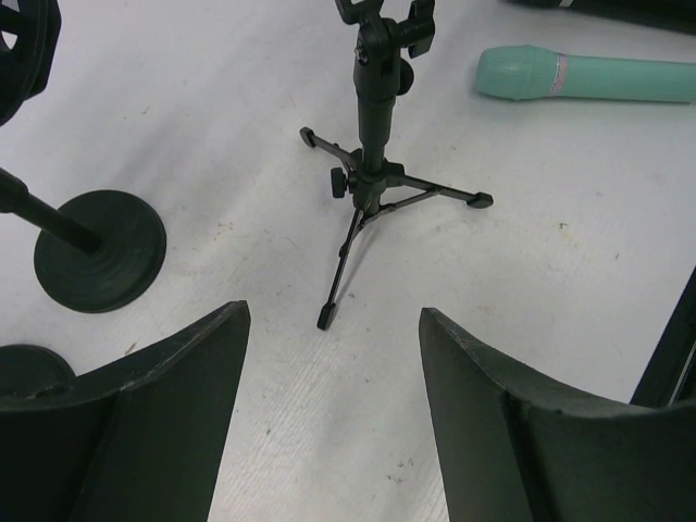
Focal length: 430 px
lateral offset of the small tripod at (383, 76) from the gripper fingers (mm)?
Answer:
Just about 20 mm right.
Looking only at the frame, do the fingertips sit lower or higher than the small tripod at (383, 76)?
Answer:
The fingertips are lower in the frame.
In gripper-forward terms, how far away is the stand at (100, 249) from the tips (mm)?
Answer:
About 151 mm.
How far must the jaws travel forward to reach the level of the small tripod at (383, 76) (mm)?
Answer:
The small tripod at (383, 76) is 109 mm ahead.
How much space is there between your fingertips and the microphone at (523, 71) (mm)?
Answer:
329 mm, roughly.
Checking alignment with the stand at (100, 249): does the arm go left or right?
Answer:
It's left for the stand at (100, 249).
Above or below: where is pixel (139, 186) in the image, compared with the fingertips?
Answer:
In the image, pixel (139, 186) is above the fingertips.
